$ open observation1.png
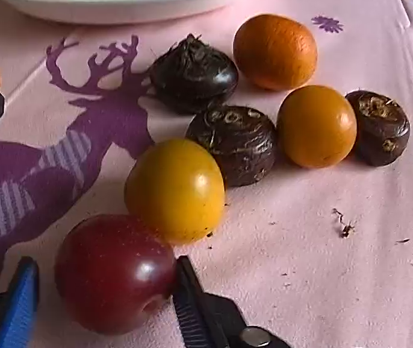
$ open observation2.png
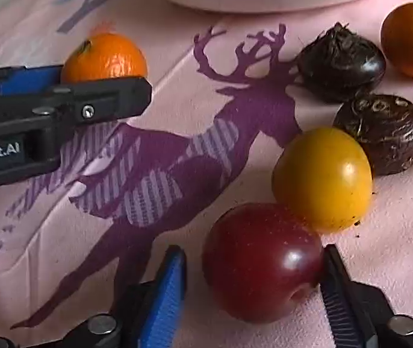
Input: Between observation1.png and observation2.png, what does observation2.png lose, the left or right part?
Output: right
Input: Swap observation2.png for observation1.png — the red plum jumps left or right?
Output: left
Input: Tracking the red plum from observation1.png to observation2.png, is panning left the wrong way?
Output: yes
